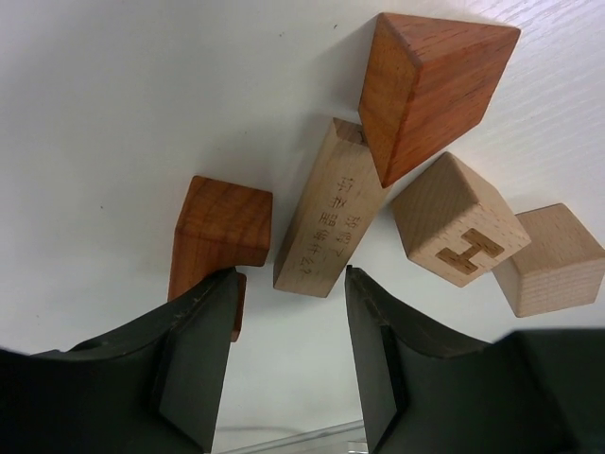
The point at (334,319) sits 0.197 metres from the camera.
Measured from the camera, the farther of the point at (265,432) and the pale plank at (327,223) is the point at (265,432).
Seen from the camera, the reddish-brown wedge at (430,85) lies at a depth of 0.079 metres.
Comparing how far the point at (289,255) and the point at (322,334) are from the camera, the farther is the point at (322,334).
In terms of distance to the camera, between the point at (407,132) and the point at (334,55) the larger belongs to the point at (334,55).
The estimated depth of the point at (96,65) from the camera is 0.105 metres.
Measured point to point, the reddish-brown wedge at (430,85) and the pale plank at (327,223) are 0.066 metres apart.
